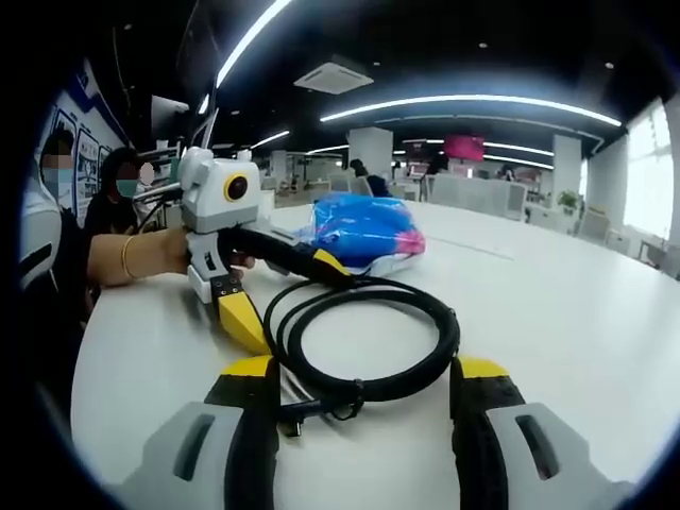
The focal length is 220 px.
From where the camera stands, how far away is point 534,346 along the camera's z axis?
139 millimetres

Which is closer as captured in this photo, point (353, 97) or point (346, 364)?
point (346, 364)

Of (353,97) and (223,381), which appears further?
(353,97)

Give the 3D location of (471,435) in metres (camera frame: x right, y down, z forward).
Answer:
(0.036, 0.057, 0.049)

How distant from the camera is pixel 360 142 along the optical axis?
4217 millimetres

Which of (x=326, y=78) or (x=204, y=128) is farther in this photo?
(x=326, y=78)

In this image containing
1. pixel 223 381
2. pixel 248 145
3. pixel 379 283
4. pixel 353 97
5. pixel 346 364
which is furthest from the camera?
pixel 248 145

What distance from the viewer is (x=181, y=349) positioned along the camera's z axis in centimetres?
12.9

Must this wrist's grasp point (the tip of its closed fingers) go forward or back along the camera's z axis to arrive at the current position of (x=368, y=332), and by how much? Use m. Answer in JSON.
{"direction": "forward", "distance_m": 0.047}

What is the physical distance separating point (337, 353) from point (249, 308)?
0.229 ft

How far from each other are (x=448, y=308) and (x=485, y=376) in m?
0.09

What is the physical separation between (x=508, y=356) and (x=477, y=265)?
20.0cm

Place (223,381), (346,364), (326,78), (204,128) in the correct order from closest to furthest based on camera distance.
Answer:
(223,381)
(346,364)
(204,128)
(326,78)

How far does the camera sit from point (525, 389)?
102mm

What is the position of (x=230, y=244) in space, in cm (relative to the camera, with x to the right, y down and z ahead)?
(-13.8, -1.5, 21.0)

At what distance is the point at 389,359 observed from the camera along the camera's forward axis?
0.475 ft

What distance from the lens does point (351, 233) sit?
25.5 cm

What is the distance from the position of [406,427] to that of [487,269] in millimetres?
274

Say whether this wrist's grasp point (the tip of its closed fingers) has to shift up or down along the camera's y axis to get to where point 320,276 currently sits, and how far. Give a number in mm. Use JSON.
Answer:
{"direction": "up", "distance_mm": 37}

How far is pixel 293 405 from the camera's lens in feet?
0.28

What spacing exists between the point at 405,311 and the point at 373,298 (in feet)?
0.11

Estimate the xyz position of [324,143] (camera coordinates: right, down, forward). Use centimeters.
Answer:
(-81.0, -263.4, 463.2)

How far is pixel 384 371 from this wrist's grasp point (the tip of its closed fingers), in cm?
2.1

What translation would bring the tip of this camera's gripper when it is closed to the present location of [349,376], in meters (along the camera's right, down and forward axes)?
(-0.018, 0.020, 0.002)

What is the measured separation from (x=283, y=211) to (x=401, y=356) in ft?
2.26

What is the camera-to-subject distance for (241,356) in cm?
13.7

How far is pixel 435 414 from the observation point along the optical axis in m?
0.10
